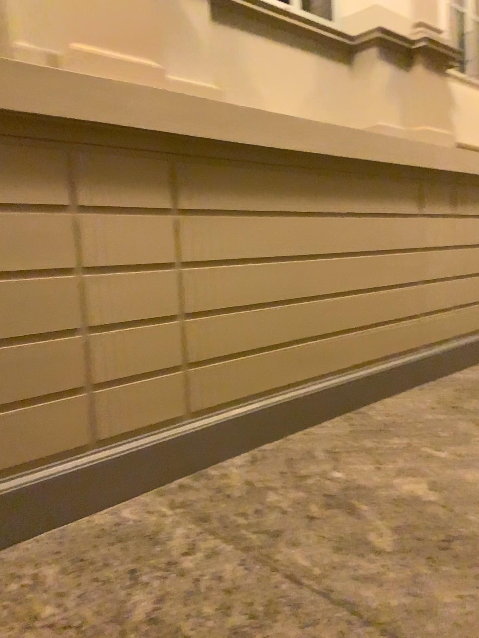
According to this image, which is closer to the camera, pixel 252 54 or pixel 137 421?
pixel 137 421

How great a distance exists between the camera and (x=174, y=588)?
205 centimetres

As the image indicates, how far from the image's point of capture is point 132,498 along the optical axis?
9.25 ft

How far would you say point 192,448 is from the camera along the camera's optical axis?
3.18 m

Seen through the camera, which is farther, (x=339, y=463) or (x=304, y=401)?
(x=304, y=401)

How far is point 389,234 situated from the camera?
184 inches

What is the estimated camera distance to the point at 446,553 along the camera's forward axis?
7.17ft

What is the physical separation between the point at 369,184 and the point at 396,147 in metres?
0.39

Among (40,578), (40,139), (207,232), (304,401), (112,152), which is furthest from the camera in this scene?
(304,401)

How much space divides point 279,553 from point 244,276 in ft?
5.81

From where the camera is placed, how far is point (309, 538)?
7.66 feet

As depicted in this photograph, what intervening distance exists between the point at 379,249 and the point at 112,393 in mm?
2760

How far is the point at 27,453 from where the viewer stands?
2.53 metres

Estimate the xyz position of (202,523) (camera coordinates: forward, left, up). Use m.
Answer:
(2.52, 0.17, -1.00)

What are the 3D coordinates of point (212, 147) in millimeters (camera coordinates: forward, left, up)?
(3186, 158, 993)

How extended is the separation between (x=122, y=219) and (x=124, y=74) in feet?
2.44

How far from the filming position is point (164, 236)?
9.90 ft

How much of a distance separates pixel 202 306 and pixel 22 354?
112 centimetres

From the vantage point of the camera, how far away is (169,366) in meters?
3.10

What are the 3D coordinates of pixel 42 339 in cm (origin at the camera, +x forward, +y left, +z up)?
(255, 94, -13)

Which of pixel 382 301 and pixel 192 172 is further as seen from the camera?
pixel 382 301

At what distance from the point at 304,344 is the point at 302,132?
1.51 metres

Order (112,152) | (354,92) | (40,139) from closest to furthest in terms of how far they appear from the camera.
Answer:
1. (40,139)
2. (112,152)
3. (354,92)
